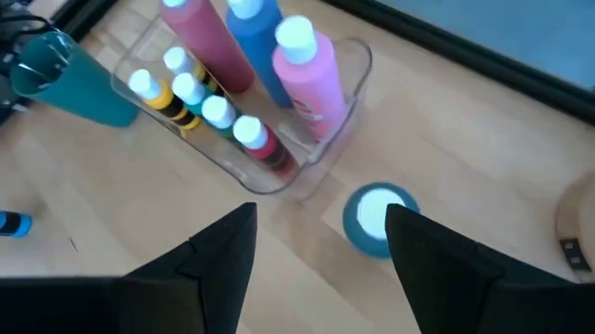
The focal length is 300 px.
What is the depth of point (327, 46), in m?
0.233
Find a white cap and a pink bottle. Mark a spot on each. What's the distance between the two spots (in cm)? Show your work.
White cap: pixel (294, 33), depth ≈ 21.5 cm
Pink bottle: pixel (304, 61), depth ≈ 22.8 cm
Difference in the image plane ≈ 1.7 cm
Depth difference = 22.8 − 21.5 = 1.3 cm
Distance = √(difference in the image plane² + depth difference²) = √(1.7² + 1.3²) = 2.1 cm
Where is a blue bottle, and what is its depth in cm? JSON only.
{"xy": [253, 18], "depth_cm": 25.6}
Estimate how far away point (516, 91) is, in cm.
32.7
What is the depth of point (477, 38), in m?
0.356
